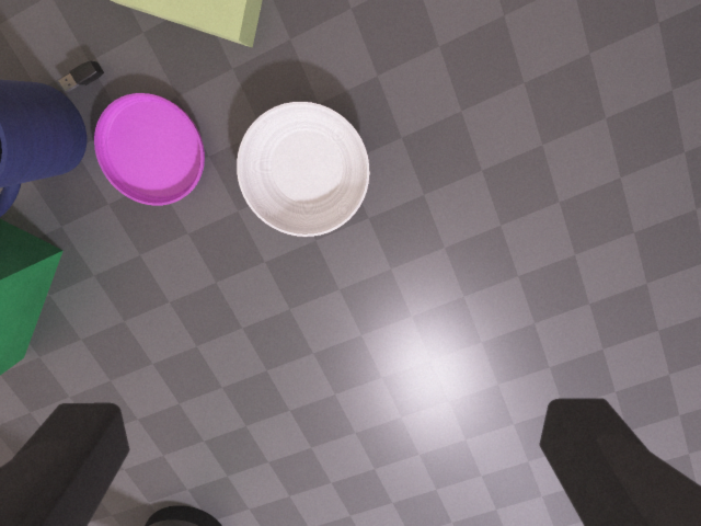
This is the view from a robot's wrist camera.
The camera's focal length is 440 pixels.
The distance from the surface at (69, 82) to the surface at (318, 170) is 18.7 centimeters.
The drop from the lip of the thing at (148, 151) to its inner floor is 1.0 centimeters.
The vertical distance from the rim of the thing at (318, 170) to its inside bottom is 2.3 centimeters.
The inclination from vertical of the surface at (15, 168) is 0 deg.
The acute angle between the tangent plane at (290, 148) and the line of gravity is 90 deg.
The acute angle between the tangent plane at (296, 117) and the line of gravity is 41 deg.
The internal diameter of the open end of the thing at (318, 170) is 9.2 centimeters.
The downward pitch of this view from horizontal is 71 deg.
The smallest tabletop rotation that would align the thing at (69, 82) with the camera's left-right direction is 26 deg.
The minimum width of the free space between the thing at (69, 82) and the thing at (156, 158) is 2.1 centimeters.
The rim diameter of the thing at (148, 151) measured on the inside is 7.8 centimeters.
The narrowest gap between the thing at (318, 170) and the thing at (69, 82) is 11.5 centimeters.
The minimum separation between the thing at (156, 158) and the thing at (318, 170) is 3.2 centimeters.
